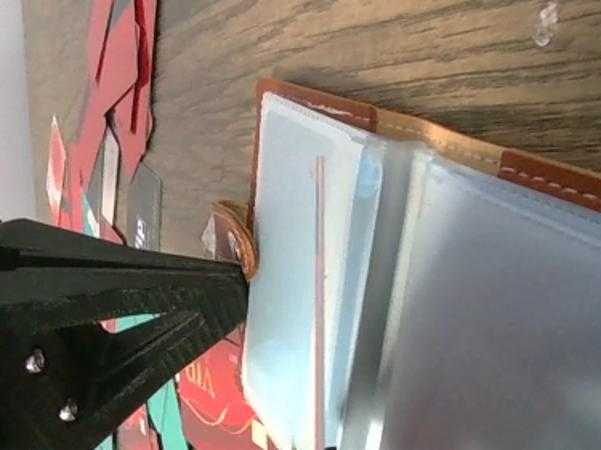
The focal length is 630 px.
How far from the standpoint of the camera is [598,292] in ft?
0.257

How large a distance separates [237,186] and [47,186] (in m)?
0.423

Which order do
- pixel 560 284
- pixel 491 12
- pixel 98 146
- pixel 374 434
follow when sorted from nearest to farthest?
pixel 560 284, pixel 491 12, pixel 374 434, pixel 98 146

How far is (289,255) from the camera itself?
6.23 inches

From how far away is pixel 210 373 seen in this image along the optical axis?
0.244 m

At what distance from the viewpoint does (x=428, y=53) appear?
127 mm

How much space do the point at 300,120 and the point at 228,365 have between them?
0.368 feet

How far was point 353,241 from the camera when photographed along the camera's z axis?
0.130 m

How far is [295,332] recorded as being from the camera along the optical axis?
0.516 ft

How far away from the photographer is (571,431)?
0.277 ft

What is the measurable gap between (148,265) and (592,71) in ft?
0.433

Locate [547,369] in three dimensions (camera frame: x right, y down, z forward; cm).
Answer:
(3.5, 2.1, 8.7)

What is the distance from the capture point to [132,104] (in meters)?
0.306

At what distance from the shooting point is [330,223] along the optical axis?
137 mm

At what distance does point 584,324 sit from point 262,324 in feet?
0.358

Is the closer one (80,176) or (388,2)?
(388,2)

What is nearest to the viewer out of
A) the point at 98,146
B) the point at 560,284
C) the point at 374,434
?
the point at 560,284

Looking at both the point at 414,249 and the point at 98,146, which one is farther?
the point at 98,146

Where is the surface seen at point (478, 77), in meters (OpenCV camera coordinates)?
(0.033, -0.027, 0.116)

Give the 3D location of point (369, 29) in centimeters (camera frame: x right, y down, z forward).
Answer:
(1.6, -4.4, 14.4)

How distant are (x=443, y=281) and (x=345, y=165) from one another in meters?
0.034

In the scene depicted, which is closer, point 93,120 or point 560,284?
point 560,284
